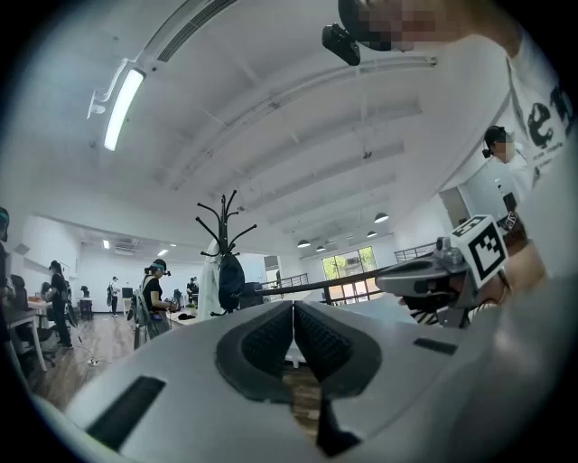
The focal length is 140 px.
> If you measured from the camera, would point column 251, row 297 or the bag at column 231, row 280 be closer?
bag at column 231, row 280
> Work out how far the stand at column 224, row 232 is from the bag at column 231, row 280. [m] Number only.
0.29
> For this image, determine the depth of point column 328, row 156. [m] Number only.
2.85
